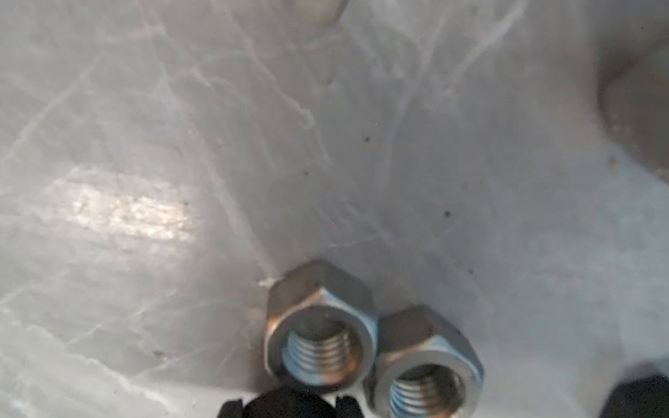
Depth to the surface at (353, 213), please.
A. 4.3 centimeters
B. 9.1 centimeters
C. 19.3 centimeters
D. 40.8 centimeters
B.
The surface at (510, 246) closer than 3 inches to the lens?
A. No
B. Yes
A.
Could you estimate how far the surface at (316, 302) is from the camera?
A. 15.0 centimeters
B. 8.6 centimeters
B.
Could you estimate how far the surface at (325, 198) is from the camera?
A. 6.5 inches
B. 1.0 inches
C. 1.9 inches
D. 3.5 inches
D.
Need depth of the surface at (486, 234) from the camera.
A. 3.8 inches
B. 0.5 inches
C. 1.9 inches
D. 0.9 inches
A.
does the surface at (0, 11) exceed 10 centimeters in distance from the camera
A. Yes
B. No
B.
